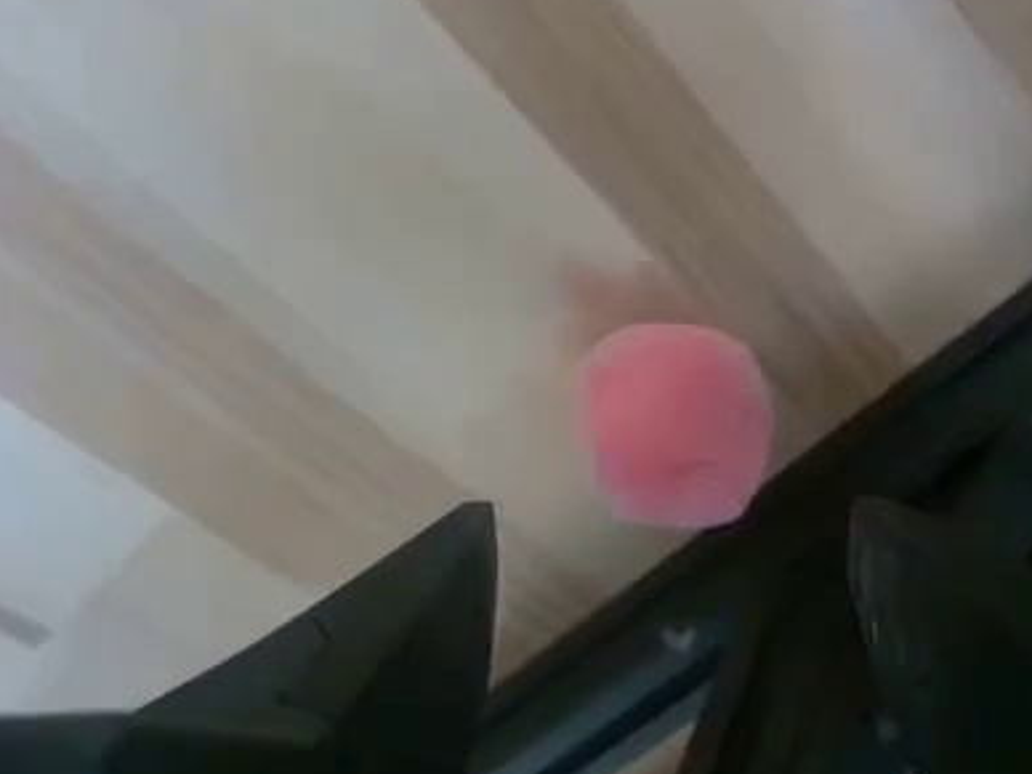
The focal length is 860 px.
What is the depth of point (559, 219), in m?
0.132
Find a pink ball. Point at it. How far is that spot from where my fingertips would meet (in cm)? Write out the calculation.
Where the fingertips would meet: at (676, 527), depth ≈ 10.9 cm
Pink ball: at (674, 424), depth ≈ 12.8 cm
Ahead = object depth − fingertip depth = 12.8 − 10.9 = 1.9 cm
Right of the fingertips ≈ 0.2 cm
Down from the fingertips ≈ -1.2 cm
Distance = √(ahead² + right² + down²) = √(1.9² + 0.2² + (-1.2)²) = 2.3 cm
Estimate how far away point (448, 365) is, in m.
0.143
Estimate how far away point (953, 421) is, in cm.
13.3
